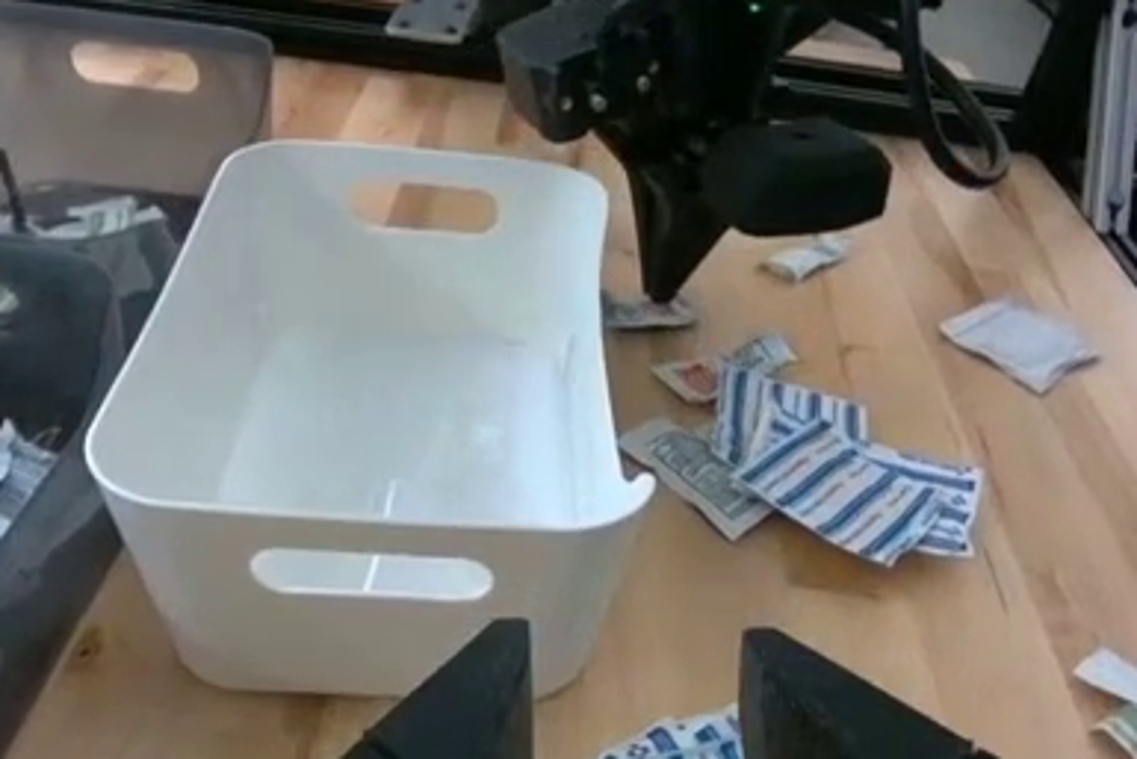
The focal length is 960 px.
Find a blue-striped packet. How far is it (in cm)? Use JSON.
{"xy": [843, 494], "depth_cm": 35.2}
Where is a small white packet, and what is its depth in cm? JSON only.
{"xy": [1008, 332], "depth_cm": 46.3}
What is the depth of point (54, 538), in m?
0.270
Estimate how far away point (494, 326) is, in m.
0.394
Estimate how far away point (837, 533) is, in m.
0.336
